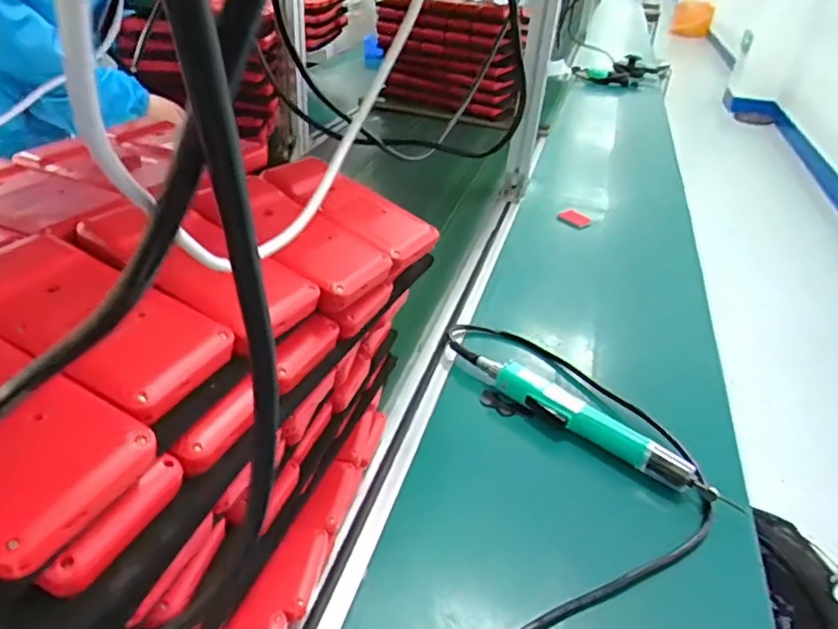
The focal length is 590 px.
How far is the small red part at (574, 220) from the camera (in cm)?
104.5
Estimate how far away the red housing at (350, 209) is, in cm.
40.7
